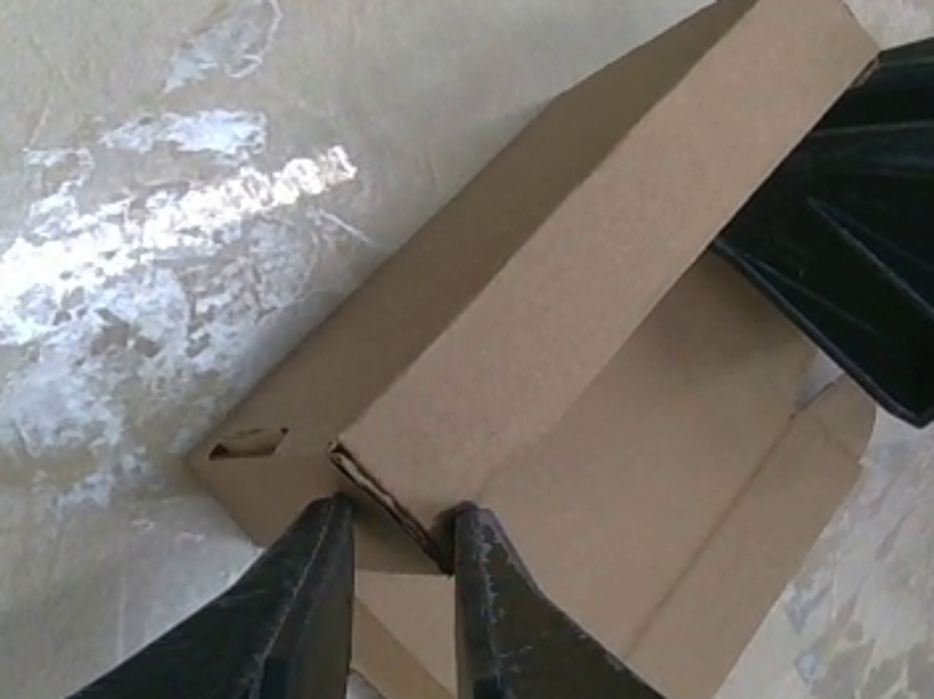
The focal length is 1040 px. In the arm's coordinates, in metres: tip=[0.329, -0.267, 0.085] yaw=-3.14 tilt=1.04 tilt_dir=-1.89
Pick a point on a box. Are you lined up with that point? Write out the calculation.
Box: pixel (543, 361)
Going straight down, the gripper lands at: (401, 525)
Error right in the picture ≈ 0.018 m
Error up in the picture ≈ 0.023 m
Picture right, in the arm's axes = (cos(yaw), sin(yaw)) = (cos(-3.14), sin(-3.14)) = (-1.000, -0.002)
Picture up, in the arm's axes = (-sin(yaw), cos(yaw)) = (0.002, -1.000)
Move = error right × picture right + error up × picture up = 0.018 × (-1.000, -0.002) + 0.023 × (0.002, -1.000) = (-0.018, -0.023) m
New position = tip + move = (0.329, -0.267) + (-0.018, -0.023) = (0.311, -0.290) m
Distance to move = √((-0.018)² + (-0.023)²) = 0.029 m
Lined up (within 0.02 m)? 0.029 ≥ 0.02, so no
